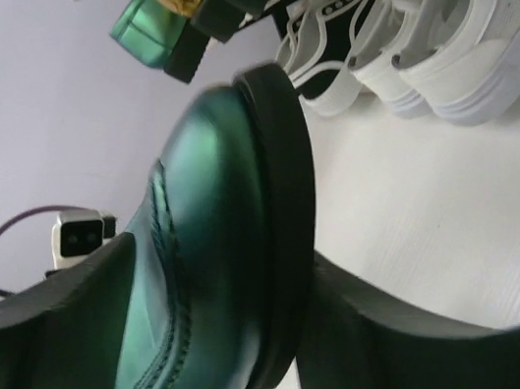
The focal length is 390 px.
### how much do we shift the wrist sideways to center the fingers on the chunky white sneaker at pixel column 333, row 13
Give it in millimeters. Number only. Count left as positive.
-148

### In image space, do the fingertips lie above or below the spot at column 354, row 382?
Above.

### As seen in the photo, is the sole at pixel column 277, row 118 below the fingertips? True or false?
False.

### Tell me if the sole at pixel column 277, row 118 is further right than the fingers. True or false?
True.

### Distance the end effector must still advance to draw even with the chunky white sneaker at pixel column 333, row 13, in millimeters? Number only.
385

